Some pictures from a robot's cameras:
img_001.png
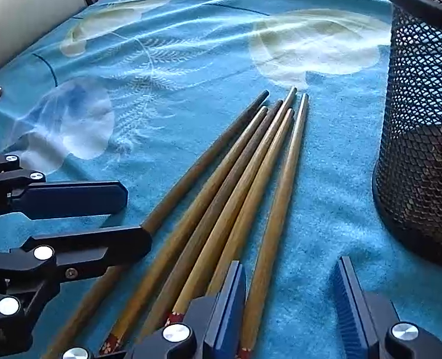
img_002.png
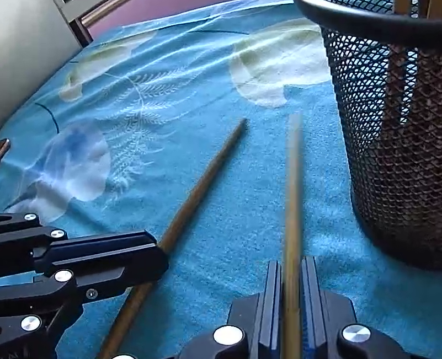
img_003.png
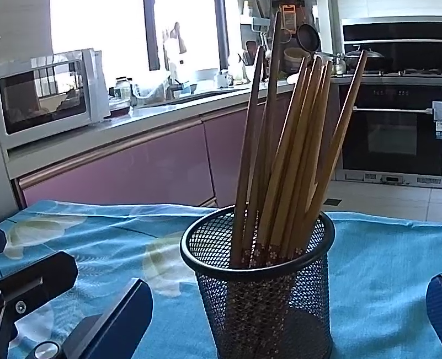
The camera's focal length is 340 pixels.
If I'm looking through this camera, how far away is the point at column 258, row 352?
7.1 inches.
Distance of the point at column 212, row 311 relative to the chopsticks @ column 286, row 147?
4.5 inches.
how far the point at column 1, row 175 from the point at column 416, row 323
28.8 inches.
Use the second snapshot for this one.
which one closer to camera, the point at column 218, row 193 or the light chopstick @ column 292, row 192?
The light chopstick @ column 292, row 192.
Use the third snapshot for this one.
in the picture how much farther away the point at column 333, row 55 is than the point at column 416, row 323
91.9 inches.
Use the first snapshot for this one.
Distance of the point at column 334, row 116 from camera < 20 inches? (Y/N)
Y.
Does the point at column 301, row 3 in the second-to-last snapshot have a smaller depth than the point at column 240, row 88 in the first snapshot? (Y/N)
Y.
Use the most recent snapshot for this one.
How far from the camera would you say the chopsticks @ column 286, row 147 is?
8.8 inches.
